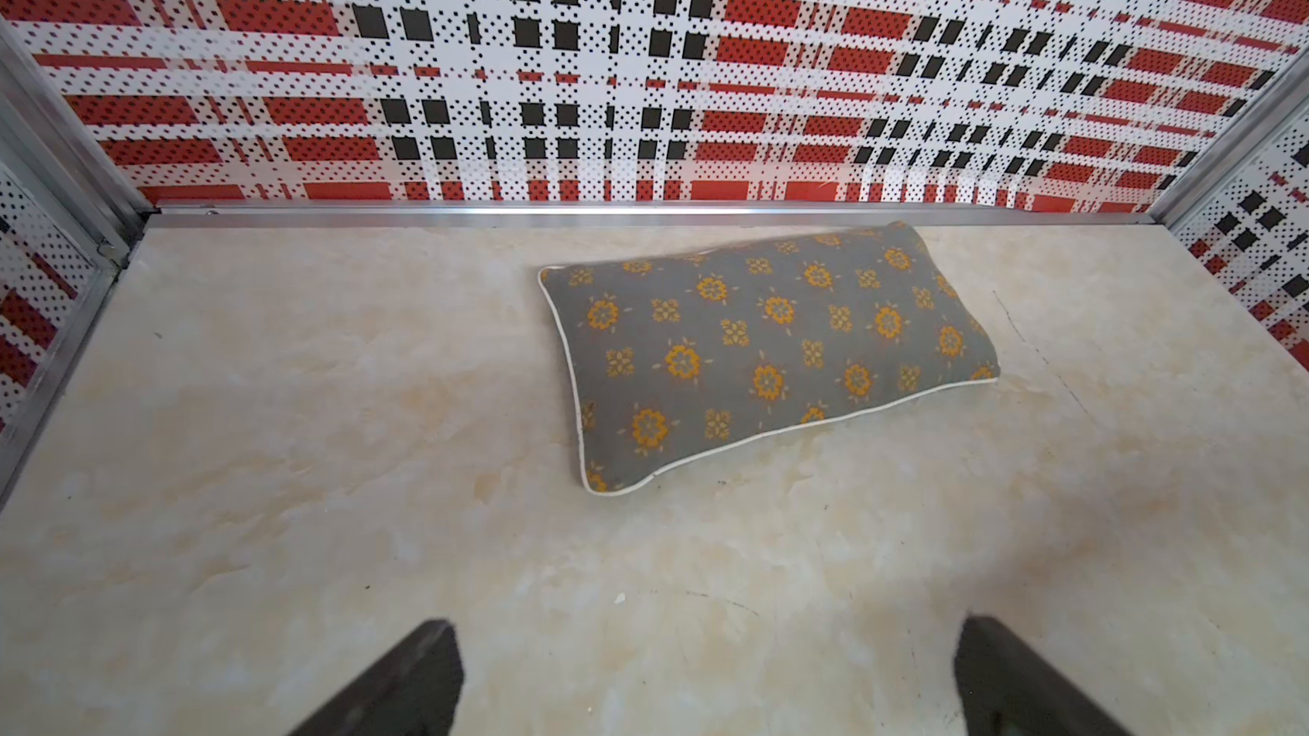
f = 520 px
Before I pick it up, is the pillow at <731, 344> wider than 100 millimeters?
Yes.
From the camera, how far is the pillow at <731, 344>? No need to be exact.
370 millimeters.
